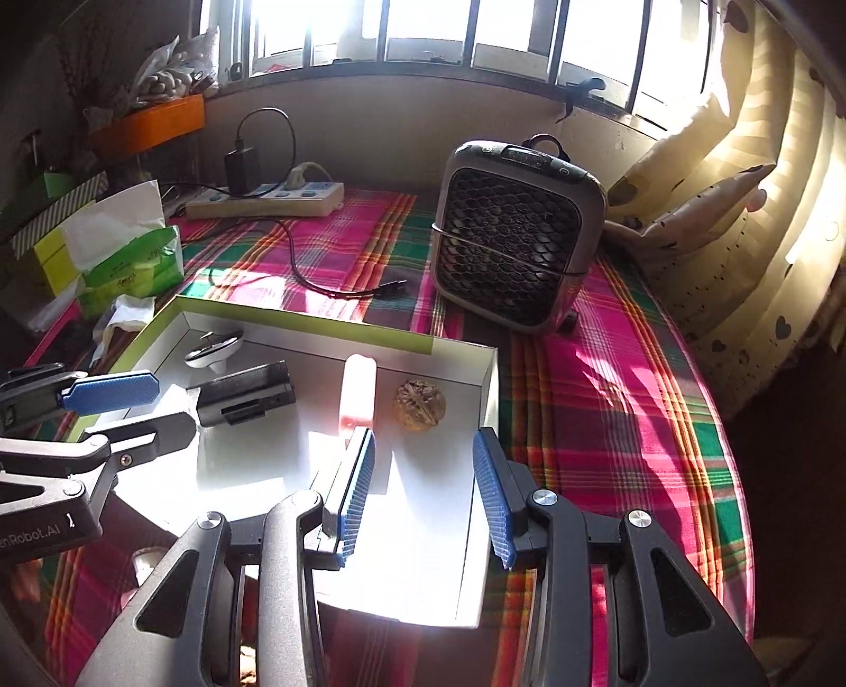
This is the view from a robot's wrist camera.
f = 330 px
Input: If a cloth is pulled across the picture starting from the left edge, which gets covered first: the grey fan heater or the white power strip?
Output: the white power strip
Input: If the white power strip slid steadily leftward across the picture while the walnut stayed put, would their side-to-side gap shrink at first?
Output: no
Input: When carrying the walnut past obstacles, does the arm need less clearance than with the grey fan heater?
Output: yes
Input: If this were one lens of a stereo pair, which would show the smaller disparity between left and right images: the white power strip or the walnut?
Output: the white power strip
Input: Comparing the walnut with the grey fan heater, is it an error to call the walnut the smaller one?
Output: no
